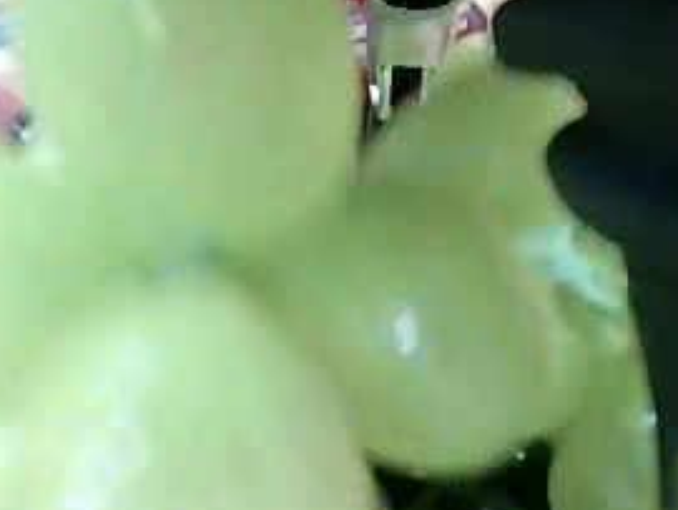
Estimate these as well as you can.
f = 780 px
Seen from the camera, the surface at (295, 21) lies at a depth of 77 millimetres.
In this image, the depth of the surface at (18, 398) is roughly 76 millimetres.
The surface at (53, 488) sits 69 millimetres from the camera.
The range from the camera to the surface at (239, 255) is 83 millimetres.
